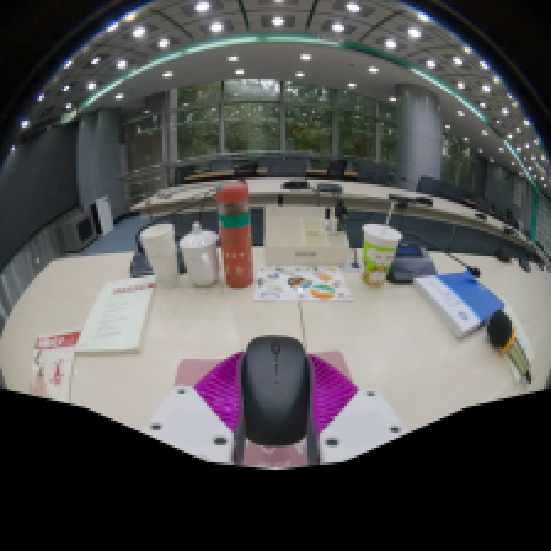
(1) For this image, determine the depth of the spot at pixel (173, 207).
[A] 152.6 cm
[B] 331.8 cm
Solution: [A] 152.6 cm
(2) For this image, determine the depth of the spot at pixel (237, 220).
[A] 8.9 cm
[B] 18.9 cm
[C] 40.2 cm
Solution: [C] 40.2 cm
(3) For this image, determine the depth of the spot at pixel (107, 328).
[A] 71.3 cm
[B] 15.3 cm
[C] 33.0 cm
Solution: [C] 33.0 cm
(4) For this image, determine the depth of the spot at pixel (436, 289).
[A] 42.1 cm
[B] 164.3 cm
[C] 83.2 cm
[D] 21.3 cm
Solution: [A] 42.1 cm
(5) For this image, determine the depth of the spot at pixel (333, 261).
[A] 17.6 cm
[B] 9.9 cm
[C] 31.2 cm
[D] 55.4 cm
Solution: [D] 55.4 cm
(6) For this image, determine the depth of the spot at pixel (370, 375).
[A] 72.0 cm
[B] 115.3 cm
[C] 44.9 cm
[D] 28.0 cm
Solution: [D] 28.0 cm
